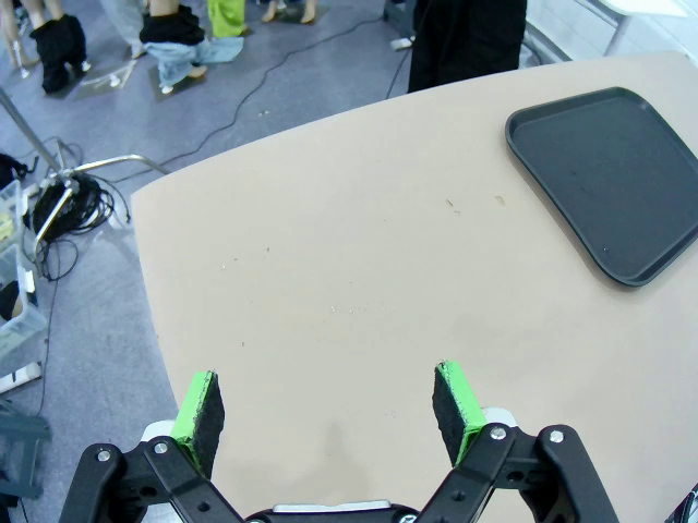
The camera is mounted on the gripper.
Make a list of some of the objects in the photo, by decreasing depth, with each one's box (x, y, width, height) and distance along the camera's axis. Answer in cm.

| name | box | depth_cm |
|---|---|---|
| white power strip | [390, 37, 24, 14] | 188.4 |
| black cable bundle | [31, 173, 100, 108] | 143.4 |
| clear plastic bin | [0, 180, 24, 72] | 136.3 |
| metal tripod stand | [0, 87, 169, 167] | 128.8 |
| clear plastic bin | [0, 244, 47, 114] | 122.2 |
| black plastic tray | [506, 87, 192, 200] | 40.6 |

